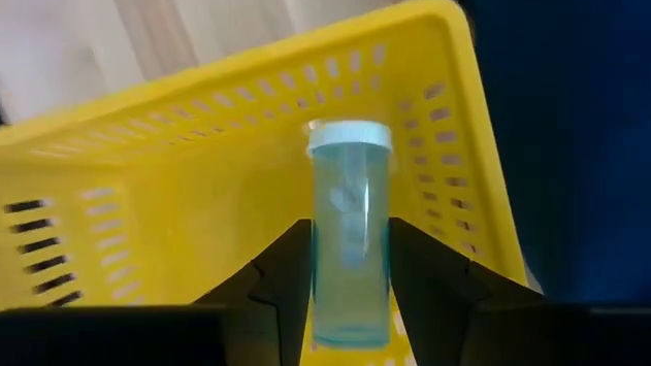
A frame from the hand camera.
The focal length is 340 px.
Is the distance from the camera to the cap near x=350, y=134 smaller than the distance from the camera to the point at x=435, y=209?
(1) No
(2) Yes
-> 2
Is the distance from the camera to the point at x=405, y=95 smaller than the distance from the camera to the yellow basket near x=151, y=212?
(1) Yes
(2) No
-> 1
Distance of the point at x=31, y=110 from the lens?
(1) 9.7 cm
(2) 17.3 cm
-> 2
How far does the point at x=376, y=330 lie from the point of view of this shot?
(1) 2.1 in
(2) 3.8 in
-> 2
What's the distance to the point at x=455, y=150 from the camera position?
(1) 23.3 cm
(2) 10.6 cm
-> 2
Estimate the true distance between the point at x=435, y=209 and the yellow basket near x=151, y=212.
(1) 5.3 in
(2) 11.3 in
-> 1
